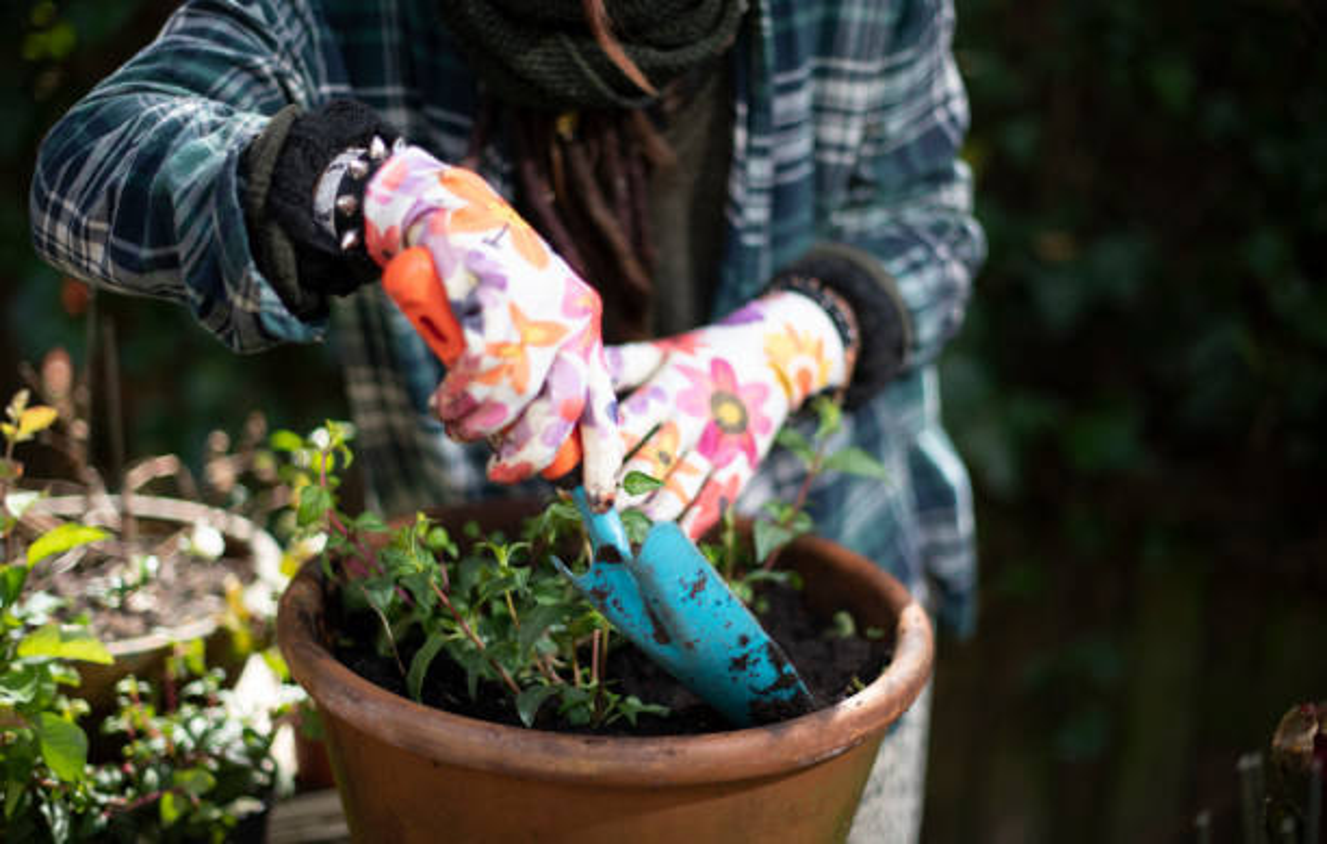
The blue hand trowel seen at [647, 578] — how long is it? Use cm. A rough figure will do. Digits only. 28
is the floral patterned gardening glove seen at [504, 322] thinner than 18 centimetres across Yep.
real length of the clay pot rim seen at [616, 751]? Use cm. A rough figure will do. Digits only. 27
